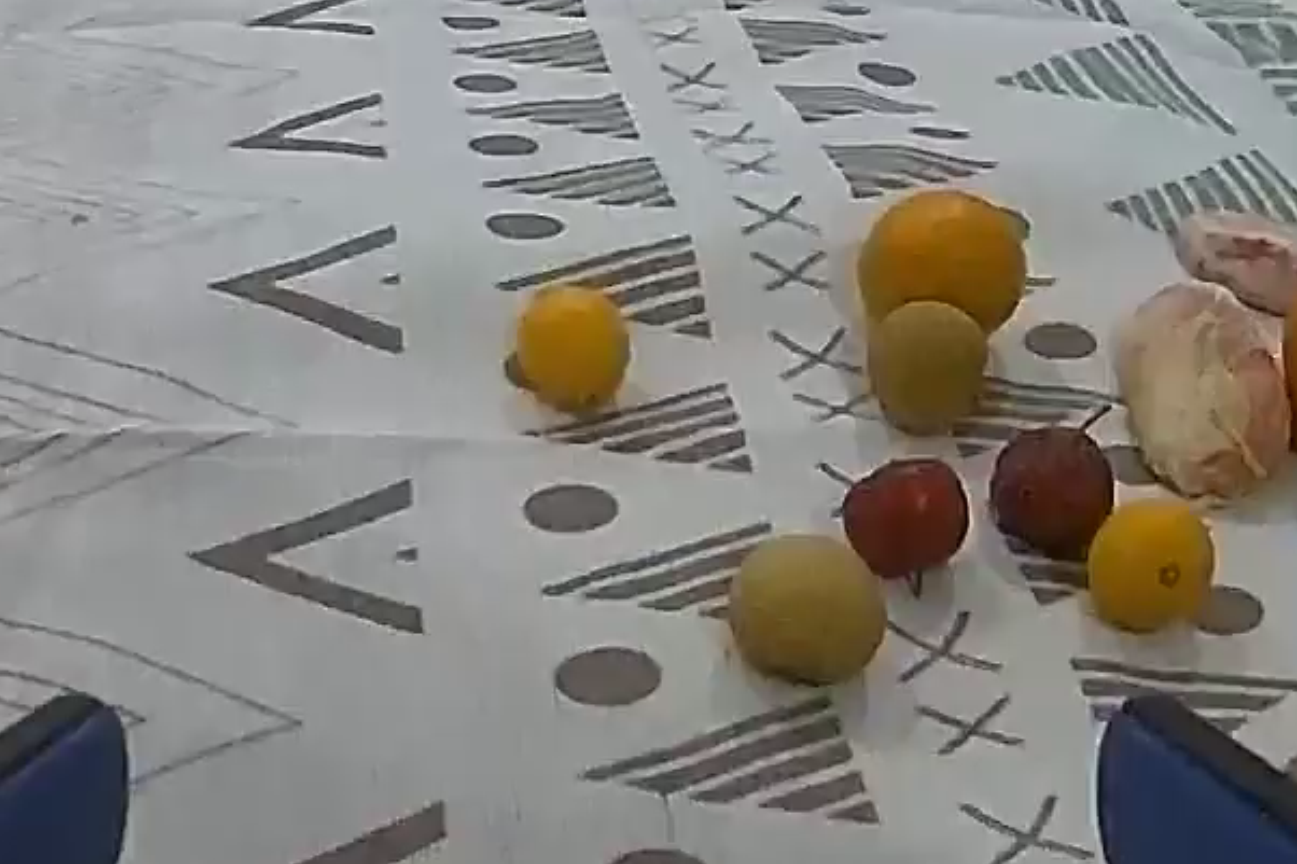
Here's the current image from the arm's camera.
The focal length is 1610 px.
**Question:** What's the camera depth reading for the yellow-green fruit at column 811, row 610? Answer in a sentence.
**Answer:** I'd say 27.8 centimeters.

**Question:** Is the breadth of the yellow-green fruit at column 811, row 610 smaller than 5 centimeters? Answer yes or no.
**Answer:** Yes

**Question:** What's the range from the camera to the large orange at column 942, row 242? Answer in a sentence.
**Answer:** I'd say 35.9 centimeters.

